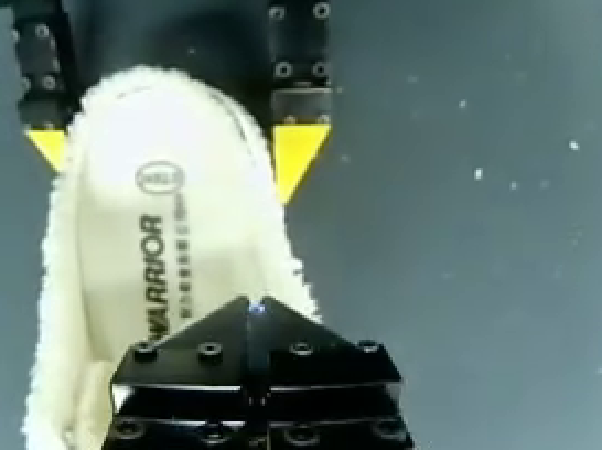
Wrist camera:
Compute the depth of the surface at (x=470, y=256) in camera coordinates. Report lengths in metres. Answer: approx. 0.191 metres
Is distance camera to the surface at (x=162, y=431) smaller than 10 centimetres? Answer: yes
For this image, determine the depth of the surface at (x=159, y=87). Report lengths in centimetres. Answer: approx. 14.6 centimetres
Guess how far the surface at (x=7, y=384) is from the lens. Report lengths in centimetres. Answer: approx. 20.5 centimetres
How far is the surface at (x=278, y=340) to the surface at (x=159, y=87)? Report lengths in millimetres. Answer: approx. 97 millimetres
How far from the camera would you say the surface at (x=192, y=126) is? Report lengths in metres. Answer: approx. 0.150 metres
